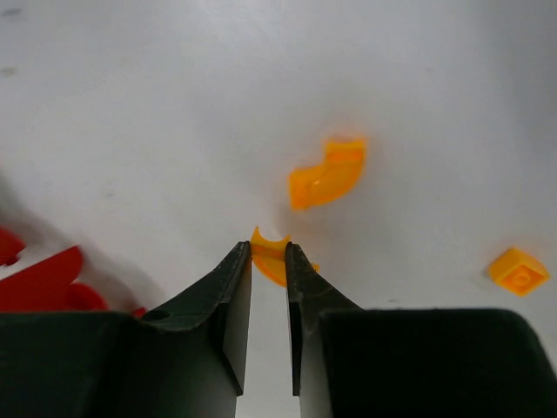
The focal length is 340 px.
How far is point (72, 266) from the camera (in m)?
0.204
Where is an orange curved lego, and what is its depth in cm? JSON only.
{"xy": [318, 185], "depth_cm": 15.0}
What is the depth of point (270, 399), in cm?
26.2
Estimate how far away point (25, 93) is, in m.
0.160
